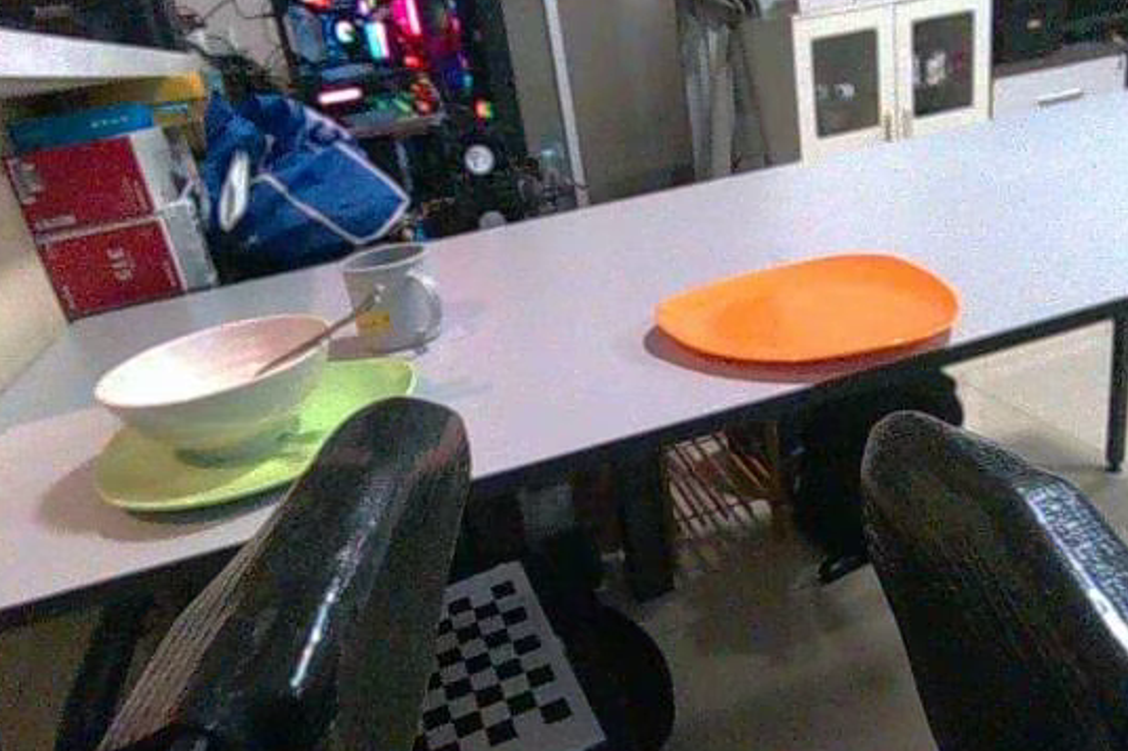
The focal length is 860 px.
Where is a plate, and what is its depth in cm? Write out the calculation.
Location: (847, 306)
Endpoints: (662, 332), (952, 290)
Apparent span = √((952 - 662)² + (332 - 290)²) = 293 px
Real span ≈ 21.0 cm
Depth = focal length · real span / apparent span = 860 · 21.0 / 293 = 61.6 cm
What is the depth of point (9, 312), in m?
0.941
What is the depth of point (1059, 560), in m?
0.068
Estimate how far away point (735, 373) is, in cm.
56.7
